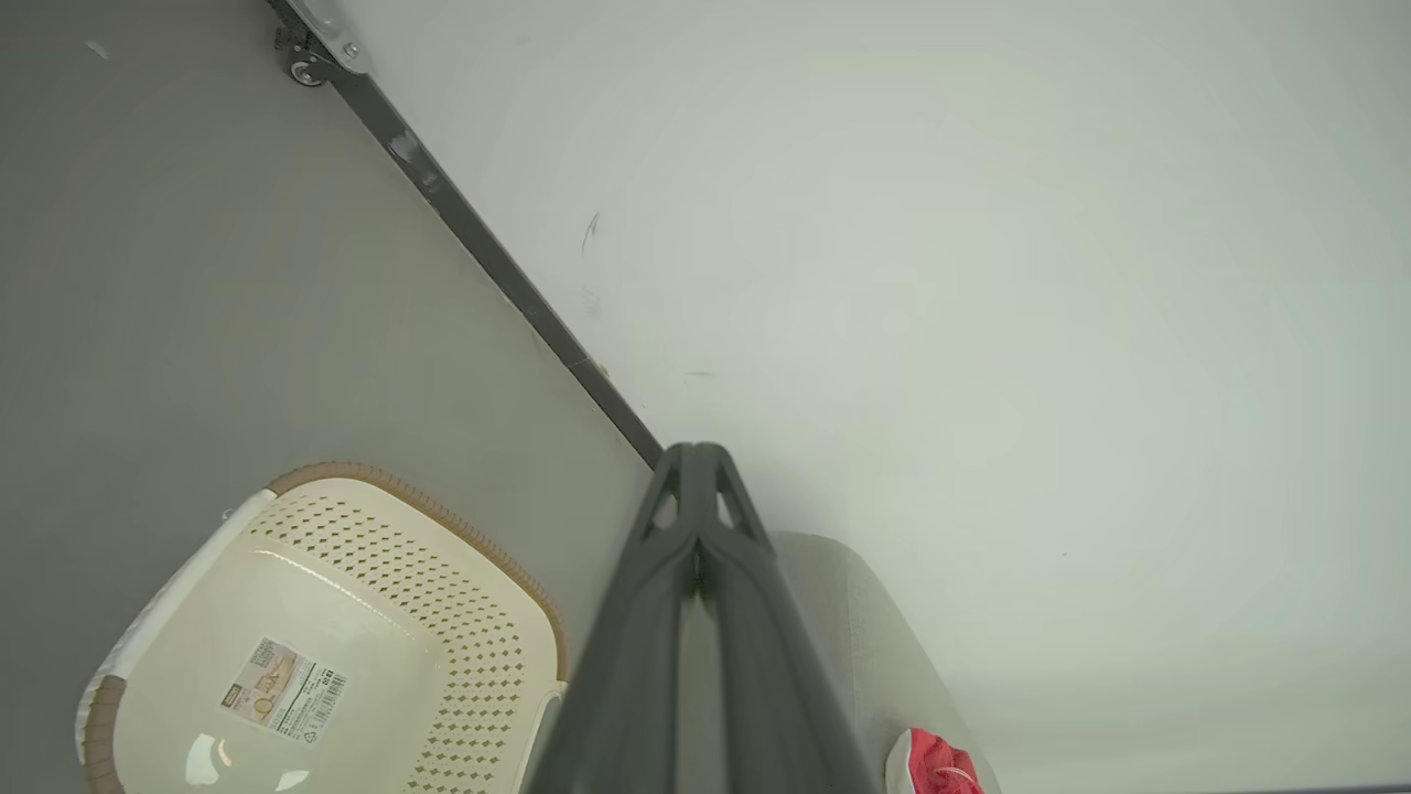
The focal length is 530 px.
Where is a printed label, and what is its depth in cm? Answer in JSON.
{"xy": [287, 690], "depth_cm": 42.6}
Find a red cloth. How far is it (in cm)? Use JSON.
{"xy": [938, 762], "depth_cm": 57.1}
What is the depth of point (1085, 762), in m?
1.478
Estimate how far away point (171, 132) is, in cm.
47.7
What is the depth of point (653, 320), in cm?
82.2
